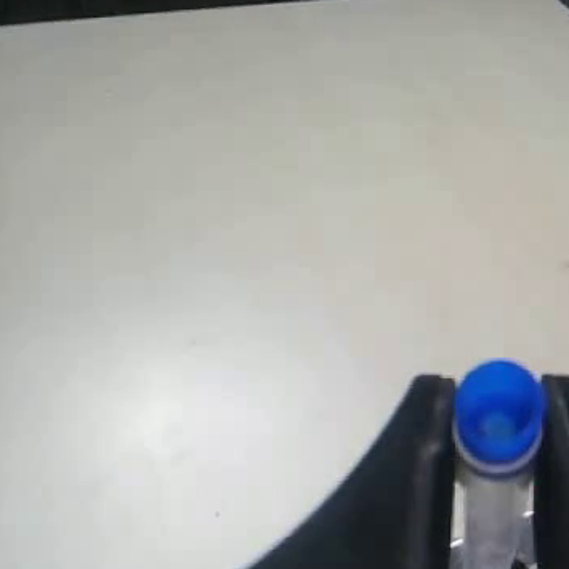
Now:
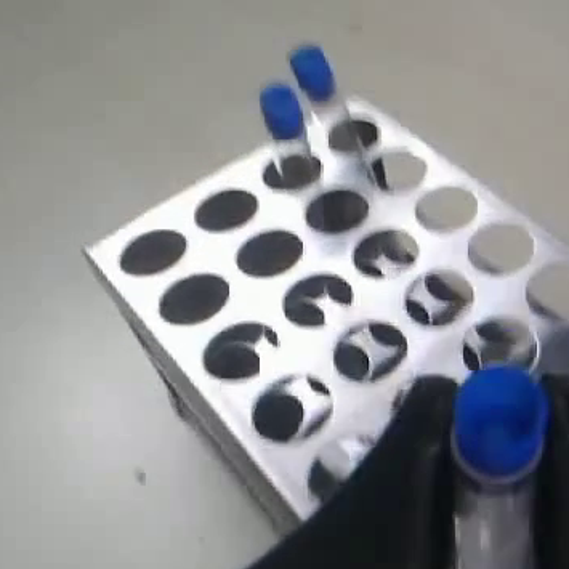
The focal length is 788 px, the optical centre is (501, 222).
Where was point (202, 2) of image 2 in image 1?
[420, 174]
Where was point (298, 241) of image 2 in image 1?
out of view
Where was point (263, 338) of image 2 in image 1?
out of view
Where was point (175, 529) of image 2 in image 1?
out of view
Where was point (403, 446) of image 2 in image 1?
on the gripper
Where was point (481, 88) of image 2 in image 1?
out of view
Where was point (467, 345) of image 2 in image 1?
out of view
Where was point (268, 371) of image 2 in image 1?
out of view
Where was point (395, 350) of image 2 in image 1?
out of view
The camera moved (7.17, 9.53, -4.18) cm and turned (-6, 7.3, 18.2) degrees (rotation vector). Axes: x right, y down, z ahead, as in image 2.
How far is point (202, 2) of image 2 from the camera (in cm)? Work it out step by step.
In image 1: (420, 174)
Lens distortion: small
Corrected for the turn = (420, 174) rotated by (6, -7.3, -18.2) degrees = (292, 135)
Disparity in y = 135 − 2 = 133 px
Pixels from centre = 135 − 222 = -87 px
Depth = (focal length × move down − pixels from centre × move ahead) ÷ disparity = (788 × 9.53 − (-87) × (-4.18)) ÷ 133 = (7509.64 − 363.66) ÷ 133 = 7145.98 ÷ 133 = 53.7 cm
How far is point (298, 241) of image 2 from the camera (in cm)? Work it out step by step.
In image 1: out of view, so can't triangulate
Estimated depth ≈ 25.7 cm
